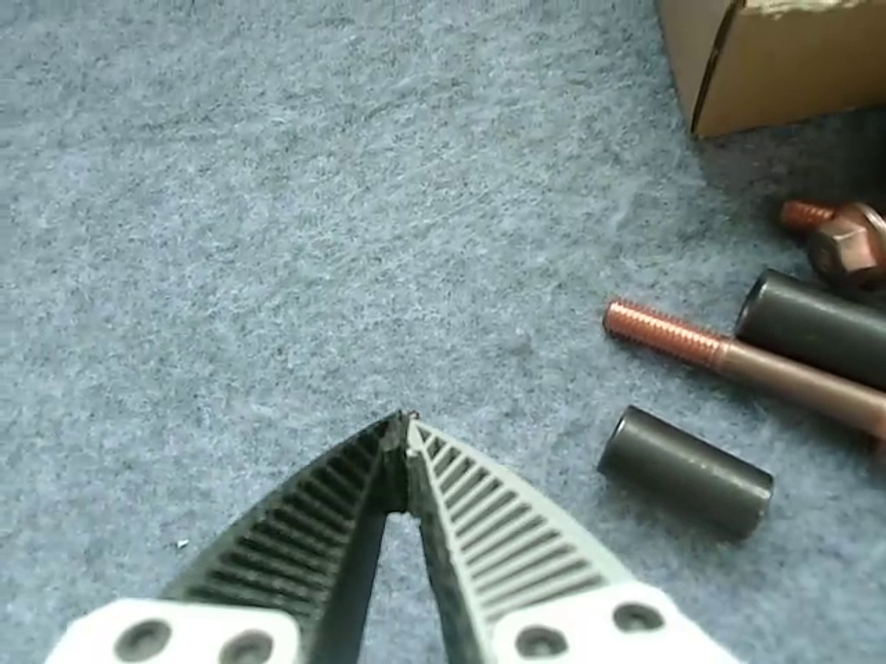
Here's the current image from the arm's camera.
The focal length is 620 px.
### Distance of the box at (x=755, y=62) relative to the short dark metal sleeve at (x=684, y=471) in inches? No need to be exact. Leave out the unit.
4

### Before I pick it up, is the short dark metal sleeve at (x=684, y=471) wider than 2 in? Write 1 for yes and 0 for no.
0

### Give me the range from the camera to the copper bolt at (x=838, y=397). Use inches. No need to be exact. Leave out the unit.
5

